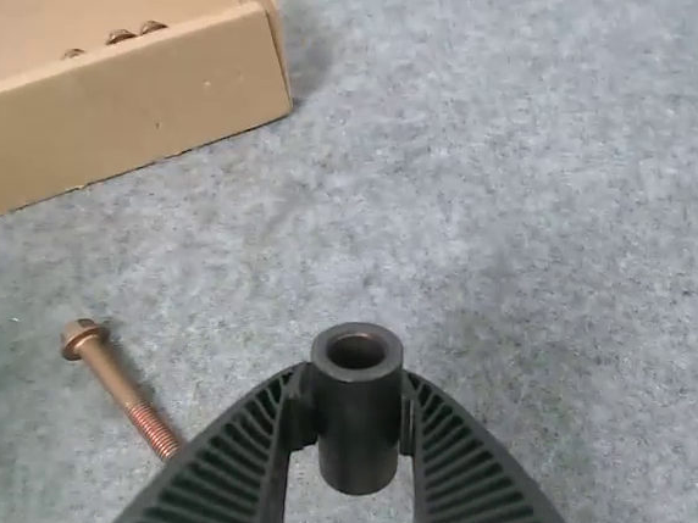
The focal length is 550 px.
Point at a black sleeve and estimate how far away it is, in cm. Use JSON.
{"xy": [355, 406], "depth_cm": 11.3}
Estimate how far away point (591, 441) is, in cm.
22.8
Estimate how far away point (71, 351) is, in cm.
23.9
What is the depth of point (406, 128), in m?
0.30
